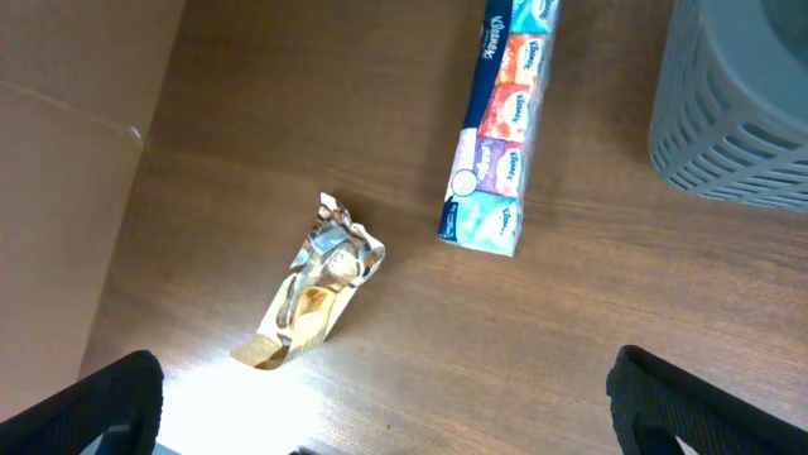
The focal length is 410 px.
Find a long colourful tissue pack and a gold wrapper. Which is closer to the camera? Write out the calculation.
Long colourful tissue pack: pixel (484, 202), depth ~ 38.9 cm
Gold wrapper: pixel (341, 254), depth ~ 43.4 cm
Depths: 38.9 < 43.4
Closer: long colourful tissue pack
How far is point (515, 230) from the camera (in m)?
0.391
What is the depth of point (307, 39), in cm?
54.7
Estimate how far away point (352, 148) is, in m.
0.505
